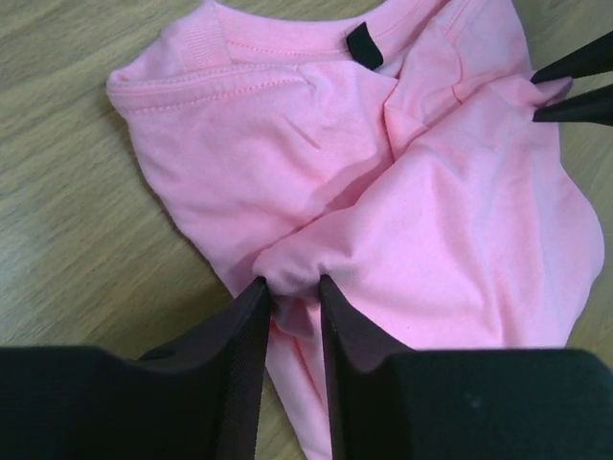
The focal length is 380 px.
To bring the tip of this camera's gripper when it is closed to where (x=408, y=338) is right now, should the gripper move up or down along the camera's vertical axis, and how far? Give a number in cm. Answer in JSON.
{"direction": "down", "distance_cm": 3.3}

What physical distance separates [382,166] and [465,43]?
79 mm

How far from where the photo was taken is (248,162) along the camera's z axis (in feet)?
0.470

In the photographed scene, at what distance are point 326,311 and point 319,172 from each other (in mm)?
70

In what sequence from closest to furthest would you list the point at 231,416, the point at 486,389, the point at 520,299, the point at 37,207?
the point at 486,389 < the point at 231,416 < the point at 37,207 < the point at 520,299

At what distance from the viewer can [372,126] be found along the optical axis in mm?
172

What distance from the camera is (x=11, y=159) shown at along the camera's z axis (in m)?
0.116

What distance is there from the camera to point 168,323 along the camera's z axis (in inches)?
5.66

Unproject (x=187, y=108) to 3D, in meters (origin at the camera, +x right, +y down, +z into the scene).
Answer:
(-0.042, -0.044, 0.130)

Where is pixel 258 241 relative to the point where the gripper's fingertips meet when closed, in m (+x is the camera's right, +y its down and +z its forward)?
(-0.015, -0.014, 0.001)

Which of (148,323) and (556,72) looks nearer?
(148,323)

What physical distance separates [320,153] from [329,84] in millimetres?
28

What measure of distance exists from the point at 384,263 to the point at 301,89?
77 millimetres

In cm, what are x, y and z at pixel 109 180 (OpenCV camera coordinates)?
(-7.0, -1.9, 13.0)

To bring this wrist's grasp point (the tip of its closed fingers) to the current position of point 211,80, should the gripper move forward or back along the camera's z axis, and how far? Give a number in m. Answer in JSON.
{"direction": "back", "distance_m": 0.018}

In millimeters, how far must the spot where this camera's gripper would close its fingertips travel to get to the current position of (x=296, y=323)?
19

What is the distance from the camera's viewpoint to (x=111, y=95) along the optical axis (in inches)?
4.70

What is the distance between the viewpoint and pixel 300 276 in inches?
5.49

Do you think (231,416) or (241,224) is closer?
(231,416)

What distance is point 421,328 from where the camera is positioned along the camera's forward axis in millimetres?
182

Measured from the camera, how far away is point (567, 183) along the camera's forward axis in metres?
0.238

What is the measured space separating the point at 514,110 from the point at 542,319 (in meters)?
0.115

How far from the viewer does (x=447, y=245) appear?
17.8 centimetres

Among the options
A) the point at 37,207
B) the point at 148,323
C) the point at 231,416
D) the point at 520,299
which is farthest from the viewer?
the point at 520,299

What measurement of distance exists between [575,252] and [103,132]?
0.262 meters

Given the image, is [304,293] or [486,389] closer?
[486,389]

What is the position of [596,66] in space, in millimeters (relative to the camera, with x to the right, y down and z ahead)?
(152, -89, 196)
